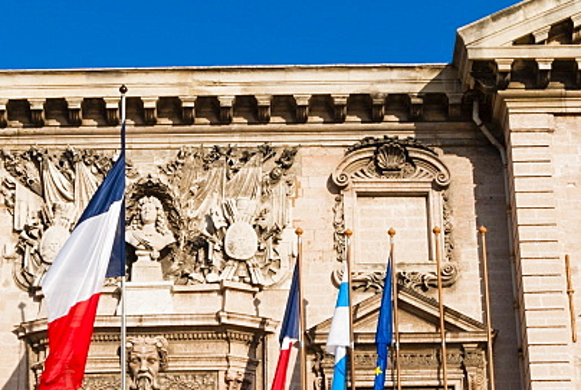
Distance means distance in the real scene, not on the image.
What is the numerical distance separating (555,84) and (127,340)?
7.75 meters

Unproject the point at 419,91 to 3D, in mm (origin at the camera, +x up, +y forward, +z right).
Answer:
(1653, 27429, 2044)

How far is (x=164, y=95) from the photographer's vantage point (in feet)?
89.3

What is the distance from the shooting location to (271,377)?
25539mm

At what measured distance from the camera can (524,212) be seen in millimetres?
26067

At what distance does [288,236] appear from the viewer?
26.7m

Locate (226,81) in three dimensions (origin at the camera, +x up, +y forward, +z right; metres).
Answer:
(1.82, 27.40, -1.02)

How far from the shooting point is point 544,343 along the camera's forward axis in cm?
2503

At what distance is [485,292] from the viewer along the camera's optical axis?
26182 mm

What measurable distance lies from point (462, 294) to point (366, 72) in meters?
3.91

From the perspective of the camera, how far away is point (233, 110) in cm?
2743

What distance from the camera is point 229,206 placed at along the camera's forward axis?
26.8 meters

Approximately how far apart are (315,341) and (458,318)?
7.07ft

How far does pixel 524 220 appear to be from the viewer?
25993 mm

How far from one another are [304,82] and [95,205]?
185 inches

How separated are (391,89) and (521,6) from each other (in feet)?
7.87

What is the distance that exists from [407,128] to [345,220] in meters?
1.94

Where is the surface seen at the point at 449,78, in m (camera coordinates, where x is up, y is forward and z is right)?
(1.86, 27.49, 2.53)
